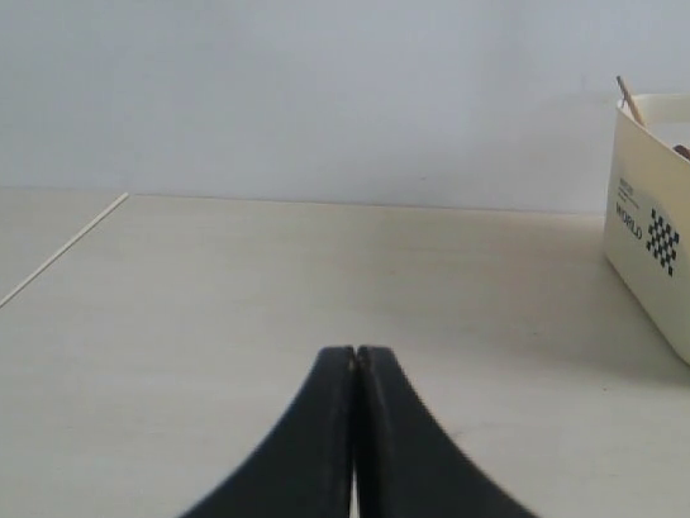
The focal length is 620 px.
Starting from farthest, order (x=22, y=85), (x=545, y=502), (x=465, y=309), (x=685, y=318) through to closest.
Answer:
(x=22, y=85) → (x=465, y=309) → (x=685, y=318) → (x=545, y=502)

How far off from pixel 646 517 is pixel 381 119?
429 mm

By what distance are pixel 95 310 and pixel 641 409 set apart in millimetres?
407

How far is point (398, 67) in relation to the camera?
60.6 centimetres

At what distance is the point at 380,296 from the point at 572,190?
0.870 feet

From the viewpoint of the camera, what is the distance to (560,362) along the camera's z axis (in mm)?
443

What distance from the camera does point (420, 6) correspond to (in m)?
0.574

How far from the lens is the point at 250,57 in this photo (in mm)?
622

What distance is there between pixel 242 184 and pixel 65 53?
22.4 centimetres

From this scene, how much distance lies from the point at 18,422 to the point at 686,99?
0.592 metres

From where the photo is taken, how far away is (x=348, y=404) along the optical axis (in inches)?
3.75

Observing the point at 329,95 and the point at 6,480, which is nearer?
the point at 6,480

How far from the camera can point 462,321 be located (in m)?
0.490

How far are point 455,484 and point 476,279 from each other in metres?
0.482

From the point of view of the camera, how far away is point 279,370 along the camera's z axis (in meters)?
0.442

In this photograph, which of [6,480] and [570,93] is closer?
[6,480]

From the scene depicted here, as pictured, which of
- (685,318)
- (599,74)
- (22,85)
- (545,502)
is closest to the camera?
(545,502)

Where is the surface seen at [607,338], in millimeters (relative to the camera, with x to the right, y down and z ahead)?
(194, 59, 466)

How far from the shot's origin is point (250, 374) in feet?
1.438

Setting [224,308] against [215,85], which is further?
[215,85]

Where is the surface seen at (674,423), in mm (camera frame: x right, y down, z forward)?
(203, 101, 390)

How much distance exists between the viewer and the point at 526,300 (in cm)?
51.3

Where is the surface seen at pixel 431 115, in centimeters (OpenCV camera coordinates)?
(8.8, -14.6, 62.7)
